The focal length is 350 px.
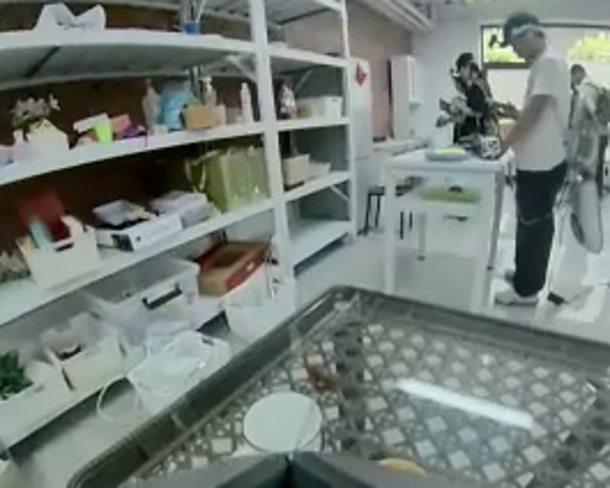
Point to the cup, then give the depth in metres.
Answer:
(281, 422), 0.294 metres

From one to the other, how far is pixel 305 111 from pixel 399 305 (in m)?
1.968

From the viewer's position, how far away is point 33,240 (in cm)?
108.3

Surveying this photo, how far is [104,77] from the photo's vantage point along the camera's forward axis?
162.1 cm

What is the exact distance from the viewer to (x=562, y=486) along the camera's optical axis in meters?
0.274

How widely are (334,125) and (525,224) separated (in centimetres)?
158.7

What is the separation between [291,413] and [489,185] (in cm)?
156.0

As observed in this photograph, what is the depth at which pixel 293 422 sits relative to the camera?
294 millimetres

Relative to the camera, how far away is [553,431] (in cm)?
34.2

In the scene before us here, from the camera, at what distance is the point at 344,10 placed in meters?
2.330

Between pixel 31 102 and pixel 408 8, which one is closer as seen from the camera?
pixel 31 102

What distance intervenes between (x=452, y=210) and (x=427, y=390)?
1426mm

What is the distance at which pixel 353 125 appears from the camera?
2.632 meters

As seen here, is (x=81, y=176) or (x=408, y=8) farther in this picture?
(x=408, y=8)

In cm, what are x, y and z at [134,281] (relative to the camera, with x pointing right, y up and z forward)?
(-82.4, -17.4, 156.0)

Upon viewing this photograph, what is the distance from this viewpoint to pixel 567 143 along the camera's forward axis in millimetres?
1431

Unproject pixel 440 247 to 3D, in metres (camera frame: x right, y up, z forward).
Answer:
(1.096, -0.016, 2.718)

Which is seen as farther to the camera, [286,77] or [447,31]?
[447,31]

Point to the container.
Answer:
(397,463)
